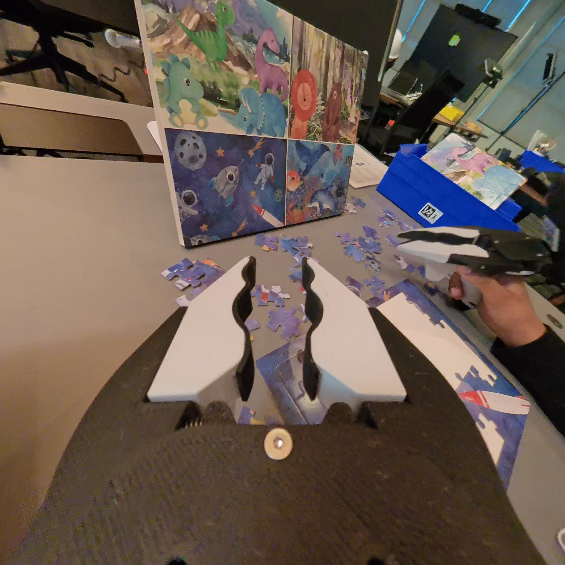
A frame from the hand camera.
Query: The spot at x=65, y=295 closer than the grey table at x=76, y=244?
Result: Yes.
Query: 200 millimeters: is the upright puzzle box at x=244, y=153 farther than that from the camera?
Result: Yes.
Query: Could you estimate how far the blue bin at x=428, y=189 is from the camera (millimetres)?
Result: 510
